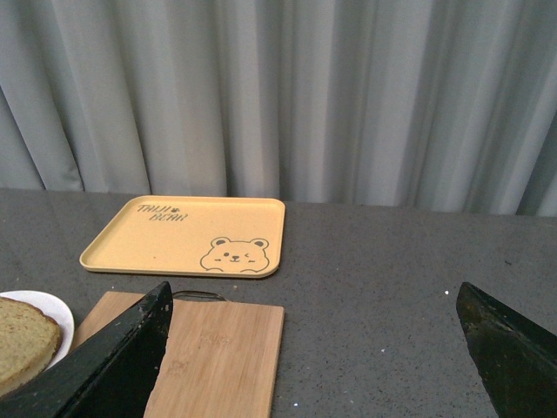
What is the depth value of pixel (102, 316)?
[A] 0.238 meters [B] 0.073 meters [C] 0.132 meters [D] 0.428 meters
D
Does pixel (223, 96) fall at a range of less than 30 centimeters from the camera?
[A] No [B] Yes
A
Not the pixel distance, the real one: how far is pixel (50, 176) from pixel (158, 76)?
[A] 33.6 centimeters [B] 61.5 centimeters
A
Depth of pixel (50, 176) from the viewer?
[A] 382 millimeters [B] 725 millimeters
B
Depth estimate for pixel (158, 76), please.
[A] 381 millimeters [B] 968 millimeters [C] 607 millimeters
C
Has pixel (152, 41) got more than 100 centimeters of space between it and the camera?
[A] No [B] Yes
A
